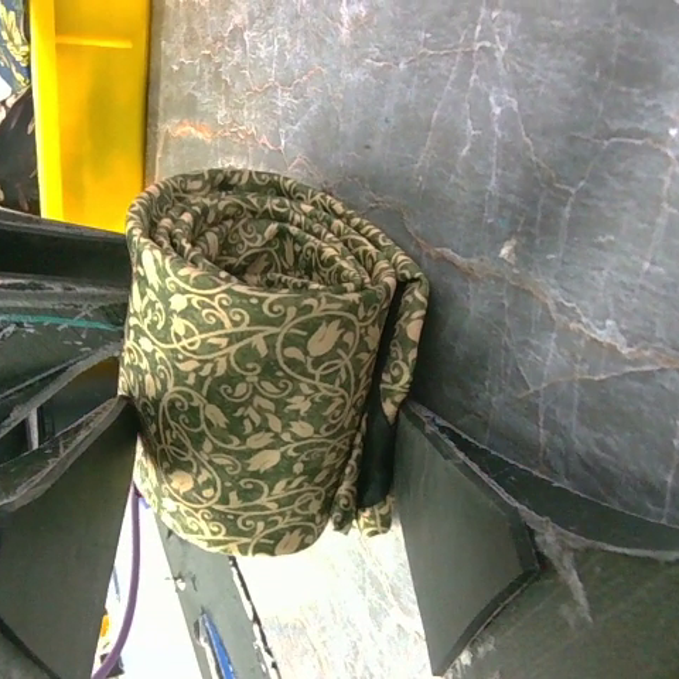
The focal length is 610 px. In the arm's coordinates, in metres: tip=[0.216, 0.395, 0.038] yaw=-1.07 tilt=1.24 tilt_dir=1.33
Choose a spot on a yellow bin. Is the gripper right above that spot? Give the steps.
Yellow bin: at (88, 45)
Going straight down, the gripper lands at: (375, 394)
Error right in the image ≈ -0.218 m
Error up in the image ≈ 0.137 m
Image right, in the arm's axes = (cos(yaw), sin(yaw)) = (cos(-1.07), sin(-1.07)) = (0.480, -0.877)
Image up, in the arm's axes = (-sin(yaw), cos(yaw)) = (0.877, 0.480)
Move = error right × image right + error up × image up = -0.218 × (0.480, -0.877) + 0.137 × (0.877, 0.480) = (0.016, 0.257) m
Target = tip + move = (0.216, 0.395) + (0.016, 0.257) = (0.232, 0.652) m
Length of the move = √(0.016² + 0.257²) = 0.257 m
Lined up (within 0.02 m)? 0.257 ≥ 0.02, so no
